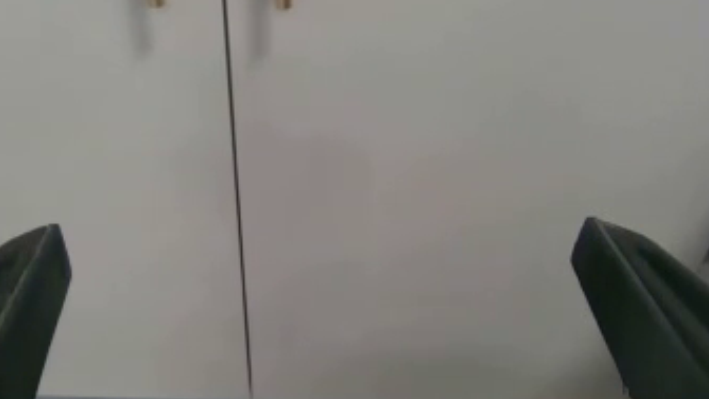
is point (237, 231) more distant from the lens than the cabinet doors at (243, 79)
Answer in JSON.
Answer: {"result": true}
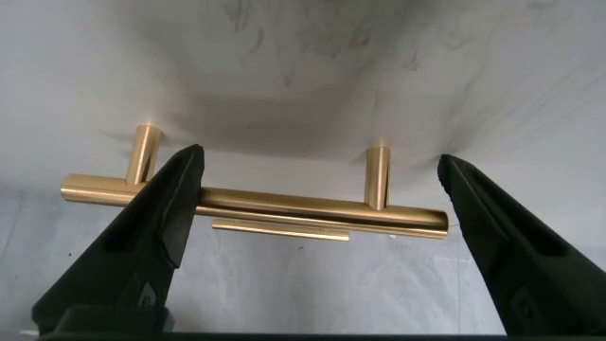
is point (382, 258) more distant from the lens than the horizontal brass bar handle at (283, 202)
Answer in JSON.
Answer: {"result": true}
